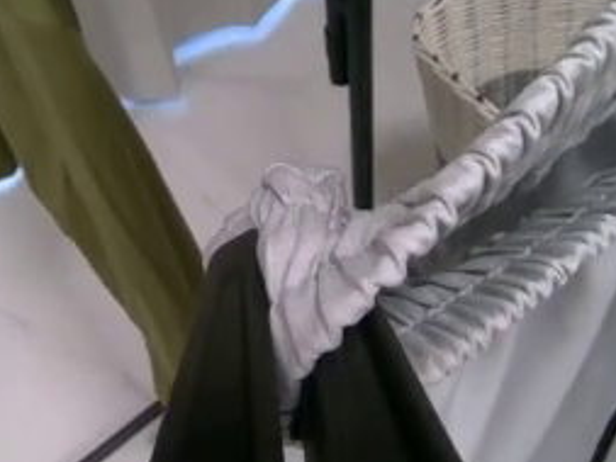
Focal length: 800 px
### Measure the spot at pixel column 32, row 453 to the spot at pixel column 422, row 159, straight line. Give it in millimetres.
760 mm.

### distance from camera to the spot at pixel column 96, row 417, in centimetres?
108.3 cm.

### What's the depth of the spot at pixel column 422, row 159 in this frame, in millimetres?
1331 mm.

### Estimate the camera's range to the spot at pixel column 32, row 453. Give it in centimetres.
105.4 cm.

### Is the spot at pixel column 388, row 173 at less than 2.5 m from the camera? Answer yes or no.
Yes.

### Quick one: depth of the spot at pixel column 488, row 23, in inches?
36.5 in.

